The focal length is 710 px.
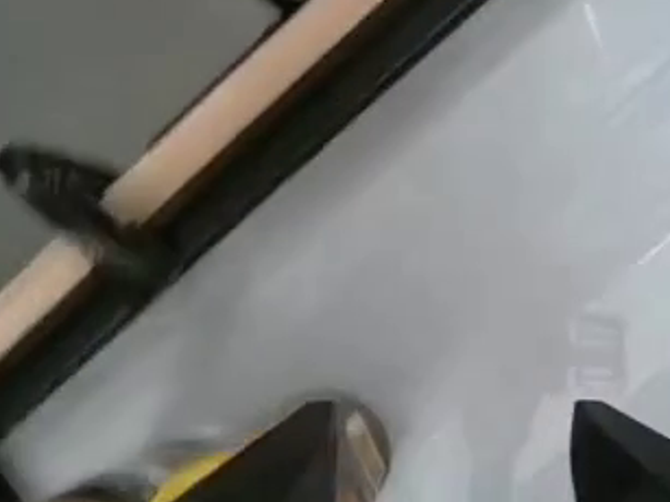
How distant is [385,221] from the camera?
26.8 cm

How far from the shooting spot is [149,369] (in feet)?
0.937

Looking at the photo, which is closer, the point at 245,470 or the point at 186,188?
the point at 245,470

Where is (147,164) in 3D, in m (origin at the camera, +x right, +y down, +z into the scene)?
(-0.070, -0.032, 0.279)

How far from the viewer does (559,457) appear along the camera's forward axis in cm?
25.0

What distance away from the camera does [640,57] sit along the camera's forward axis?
0.820 feet

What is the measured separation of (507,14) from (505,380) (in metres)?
0.134

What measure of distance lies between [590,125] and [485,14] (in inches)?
2.20

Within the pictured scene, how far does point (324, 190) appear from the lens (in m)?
0.273

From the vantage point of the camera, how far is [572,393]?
0.820 feet

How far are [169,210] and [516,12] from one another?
147 mm

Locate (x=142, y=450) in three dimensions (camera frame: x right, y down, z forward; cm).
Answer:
(-7.7, 8.1, 28.6)

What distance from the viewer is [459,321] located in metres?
0.260

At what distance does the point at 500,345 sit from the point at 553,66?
0.339ft

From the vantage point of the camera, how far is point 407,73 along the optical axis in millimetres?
268

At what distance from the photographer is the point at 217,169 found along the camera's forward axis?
0.891ft

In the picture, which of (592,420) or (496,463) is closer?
(592,420)

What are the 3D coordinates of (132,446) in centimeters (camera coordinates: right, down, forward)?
(-8.1, 7.9, 28.7)

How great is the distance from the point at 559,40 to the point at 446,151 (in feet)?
0.186

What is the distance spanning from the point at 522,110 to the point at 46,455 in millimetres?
233

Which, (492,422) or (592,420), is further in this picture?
(492,422)
